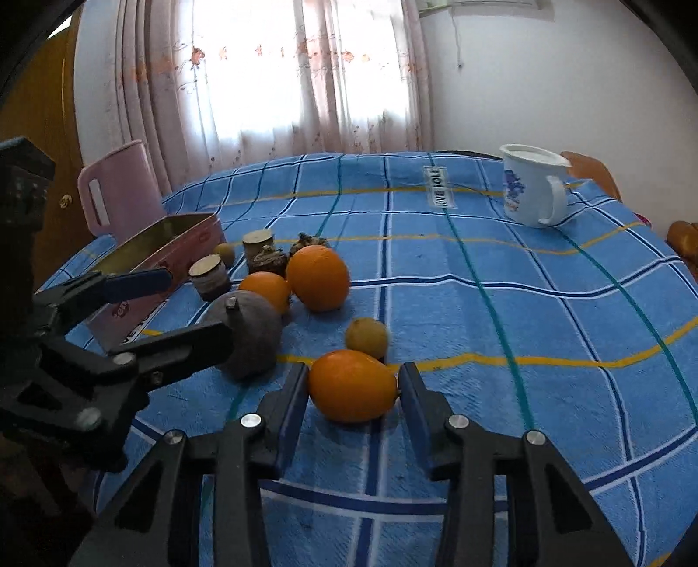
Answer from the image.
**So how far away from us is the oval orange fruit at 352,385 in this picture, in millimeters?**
104 millimeters

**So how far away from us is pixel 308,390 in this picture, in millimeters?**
113 millimeters

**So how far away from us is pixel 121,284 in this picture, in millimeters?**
122 millimeters

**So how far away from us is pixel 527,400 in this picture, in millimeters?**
106 millimeters

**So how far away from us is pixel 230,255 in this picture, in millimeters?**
264 millimeters

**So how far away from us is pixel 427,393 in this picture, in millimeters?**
89 millimeters

